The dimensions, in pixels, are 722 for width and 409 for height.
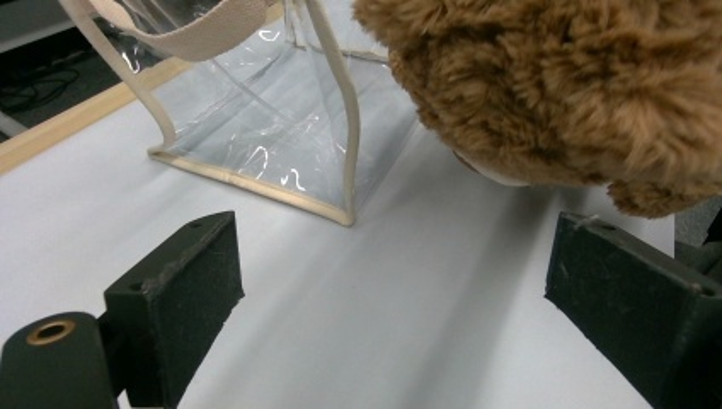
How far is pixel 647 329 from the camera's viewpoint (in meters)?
0.067

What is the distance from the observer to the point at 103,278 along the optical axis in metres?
0.250

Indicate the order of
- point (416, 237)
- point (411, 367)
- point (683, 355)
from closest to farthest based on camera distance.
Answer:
point (683, 355), point (411, 367), point (416, 237)

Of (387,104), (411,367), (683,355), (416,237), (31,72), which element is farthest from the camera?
(31,72)

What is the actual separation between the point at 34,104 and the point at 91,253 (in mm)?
1812

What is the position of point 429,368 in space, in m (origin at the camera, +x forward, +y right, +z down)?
(0.207, 0.039, 0.092)

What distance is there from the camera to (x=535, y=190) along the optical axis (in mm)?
298

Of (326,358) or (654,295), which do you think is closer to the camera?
(654,295)

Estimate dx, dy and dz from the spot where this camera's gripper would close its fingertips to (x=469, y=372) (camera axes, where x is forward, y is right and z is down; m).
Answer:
(0.092, 0.051, 0.086)

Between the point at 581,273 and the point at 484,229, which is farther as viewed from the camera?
the point at 484,229

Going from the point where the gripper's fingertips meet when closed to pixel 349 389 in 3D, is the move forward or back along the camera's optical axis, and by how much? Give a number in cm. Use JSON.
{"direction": "forward", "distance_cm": 8.7}

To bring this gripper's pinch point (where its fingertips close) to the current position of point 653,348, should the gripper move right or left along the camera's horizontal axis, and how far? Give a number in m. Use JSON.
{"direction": "right", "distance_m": 0.043}

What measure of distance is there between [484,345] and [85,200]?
321mm

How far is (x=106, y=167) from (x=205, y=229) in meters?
0.310

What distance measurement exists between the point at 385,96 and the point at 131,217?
0.262 meters

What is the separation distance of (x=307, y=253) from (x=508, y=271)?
13.8 cm

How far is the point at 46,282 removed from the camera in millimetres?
249

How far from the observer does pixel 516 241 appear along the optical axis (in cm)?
26.5

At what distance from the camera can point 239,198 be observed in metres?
0.297

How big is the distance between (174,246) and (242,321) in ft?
0.547

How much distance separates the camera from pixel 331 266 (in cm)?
25.4

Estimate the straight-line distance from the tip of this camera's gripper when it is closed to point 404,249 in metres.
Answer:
0.152

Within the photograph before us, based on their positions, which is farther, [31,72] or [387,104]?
[31,72]

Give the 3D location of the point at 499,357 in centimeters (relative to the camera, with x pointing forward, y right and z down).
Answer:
(21.1, 7.9, 8.7)

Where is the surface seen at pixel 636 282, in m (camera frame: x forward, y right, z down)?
(0.069, 0.052, 0.015)

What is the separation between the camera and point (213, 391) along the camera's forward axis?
0.660 feet

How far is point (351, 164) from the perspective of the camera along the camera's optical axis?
259 millimetres
